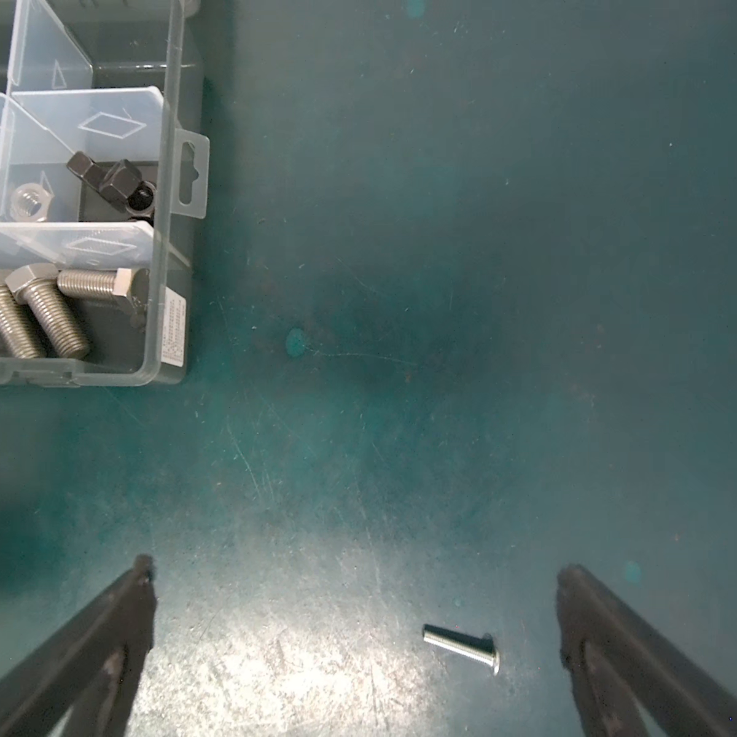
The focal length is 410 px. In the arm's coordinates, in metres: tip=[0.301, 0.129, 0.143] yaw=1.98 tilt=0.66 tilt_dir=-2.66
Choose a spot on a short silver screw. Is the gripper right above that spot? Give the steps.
Short silver screw: at (462, 647)
Spot straight below the gripper: (360, 504)
Error right in the picture ≈ 0.051 m
Error up in the picture ≈ -0.066 m
Picture right, in the arm's axes = (cos(yaw), sin(yaw)) = (cos(1.98), sin(1.98)) = (-0.398, 0.917)
Picture up, in the arm's axes = (-sin(yaw), cos(yaw)) = (-0.917, -0.398)
Move = error right × picture right + error up × picture up = 0.051 × (-0.398, 0.917) + (-0.066) × (-0.917, -0.398) = (0.040, 0.073) m
Goal = tip + move = (0.301, 0.129) + (0.040, 0.073) = (0.341, 0.202) m
Distance to move = √(0.040² + 0.073²) = 0.083 m
Lined up (within 0.02 m)? 0.083 ≥ 0.02, so no
